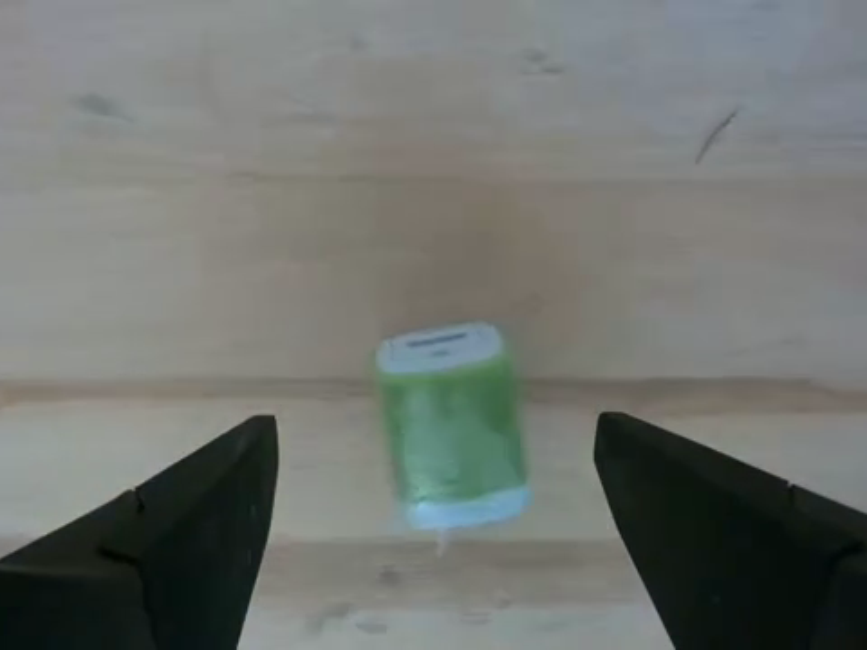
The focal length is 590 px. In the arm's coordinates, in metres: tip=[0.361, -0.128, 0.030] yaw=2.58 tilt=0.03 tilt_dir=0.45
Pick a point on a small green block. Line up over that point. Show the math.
Small green block: at (452, 428)
Going straight down, the gripper lands at: (428, 386)
Offset right in the picture ≈ 0.005 m
Offset up in the picture ≈ -0.008 m
Picture right, in the arm's axes = (cos(yaw), sin(yaw)) = (cos(2.58), sin(2.58)) = (-0.846, 0.533)
Picture up, in the arm's axes = (-sin(yaw), cos(yaw)) = (-0.533, -0.846)
Move = offset right · picture right + offset up · picture up = 0.005 · (-0.846, 0.533) + (-0.008) · (-0.533, -0.846) = (0.000, 0.009) m
Goal = tip + move = (0.361, -0.128) + (0.000, 0.009) = (0.361, -0.119) m
Length of the move = √(0.000² + 0.009²) = 0.009 m
Lined up already (within 0.02 m)? 0.009 < 0.02, so yes
